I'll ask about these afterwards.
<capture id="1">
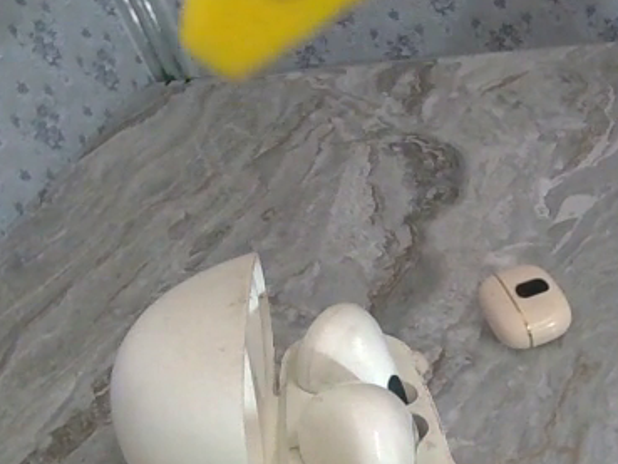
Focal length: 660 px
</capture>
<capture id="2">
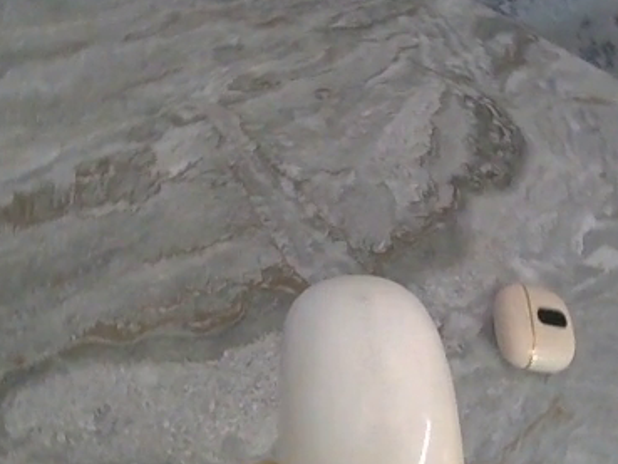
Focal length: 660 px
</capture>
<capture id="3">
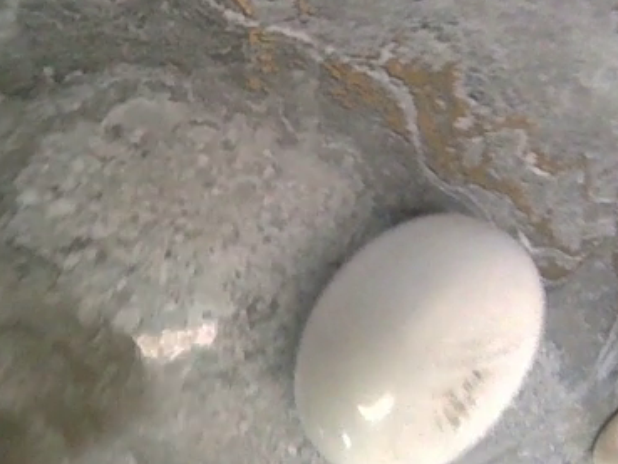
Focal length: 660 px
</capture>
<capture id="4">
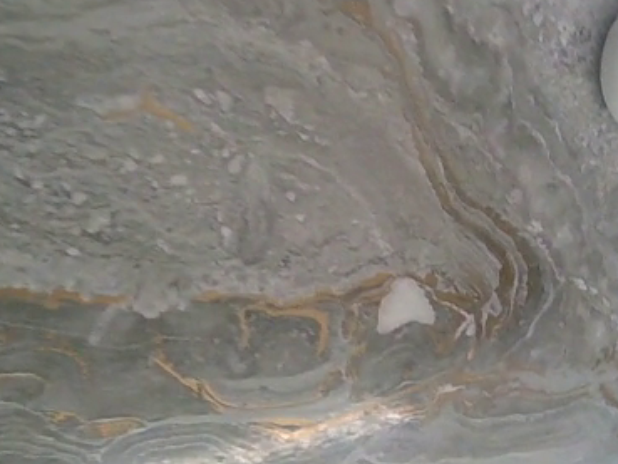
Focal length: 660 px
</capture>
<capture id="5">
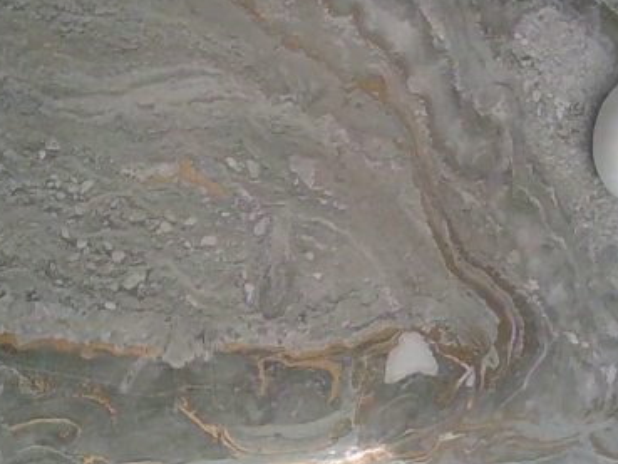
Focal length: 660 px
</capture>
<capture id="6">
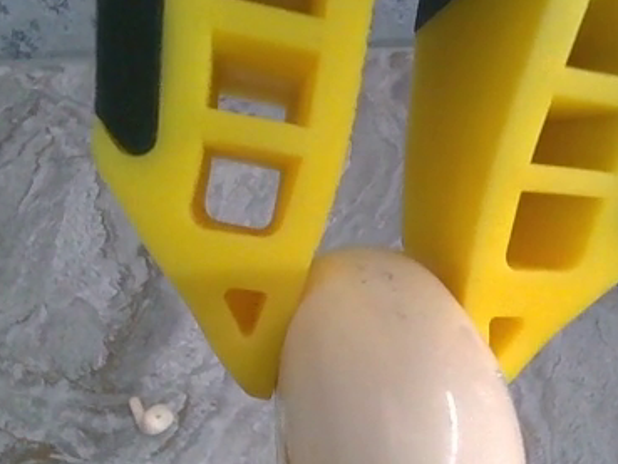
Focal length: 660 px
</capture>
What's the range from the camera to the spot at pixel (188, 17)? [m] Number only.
0.06
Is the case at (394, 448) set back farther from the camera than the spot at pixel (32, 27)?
nope
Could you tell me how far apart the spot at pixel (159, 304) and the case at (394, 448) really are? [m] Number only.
0.39
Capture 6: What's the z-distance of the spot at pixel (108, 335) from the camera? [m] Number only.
0.41
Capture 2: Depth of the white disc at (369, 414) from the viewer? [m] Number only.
0.07
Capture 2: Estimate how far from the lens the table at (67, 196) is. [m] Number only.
0.39
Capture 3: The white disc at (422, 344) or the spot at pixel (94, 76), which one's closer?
spot at pixel (94, 76)
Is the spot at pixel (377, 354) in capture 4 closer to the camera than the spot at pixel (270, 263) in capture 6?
nope
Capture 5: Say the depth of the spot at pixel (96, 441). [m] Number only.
0.18
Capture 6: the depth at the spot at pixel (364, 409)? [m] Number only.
0.06
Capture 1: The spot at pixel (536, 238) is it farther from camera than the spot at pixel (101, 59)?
nope
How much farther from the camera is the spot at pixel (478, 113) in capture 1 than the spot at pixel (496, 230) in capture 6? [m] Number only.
0.48
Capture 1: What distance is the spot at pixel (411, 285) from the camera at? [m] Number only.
0.43
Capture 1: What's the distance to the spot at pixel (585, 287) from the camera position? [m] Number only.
0.39
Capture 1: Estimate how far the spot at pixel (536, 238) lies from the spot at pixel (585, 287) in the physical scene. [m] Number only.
0.05
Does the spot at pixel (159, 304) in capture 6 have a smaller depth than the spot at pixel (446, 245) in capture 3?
nope
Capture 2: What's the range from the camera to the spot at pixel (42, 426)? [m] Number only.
0.30
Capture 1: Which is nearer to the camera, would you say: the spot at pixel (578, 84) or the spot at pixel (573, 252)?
spot at pixel (573, 252)
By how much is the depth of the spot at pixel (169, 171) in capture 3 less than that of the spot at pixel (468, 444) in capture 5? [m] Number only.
0.15
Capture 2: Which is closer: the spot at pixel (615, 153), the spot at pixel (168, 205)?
spot at pixel (168, 205)
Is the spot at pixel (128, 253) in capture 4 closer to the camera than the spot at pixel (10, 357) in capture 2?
yep
